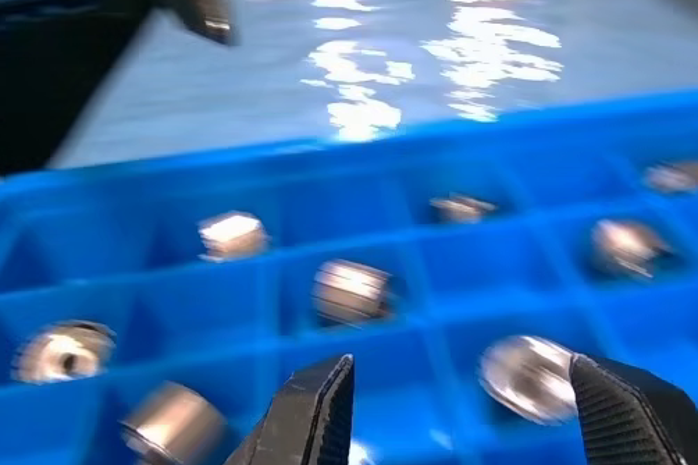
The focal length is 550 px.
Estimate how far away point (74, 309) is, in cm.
20.3
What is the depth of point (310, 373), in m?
0.088
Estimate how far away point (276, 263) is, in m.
0.208
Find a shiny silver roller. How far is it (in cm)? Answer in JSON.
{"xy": [175, 430], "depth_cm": 16.2}
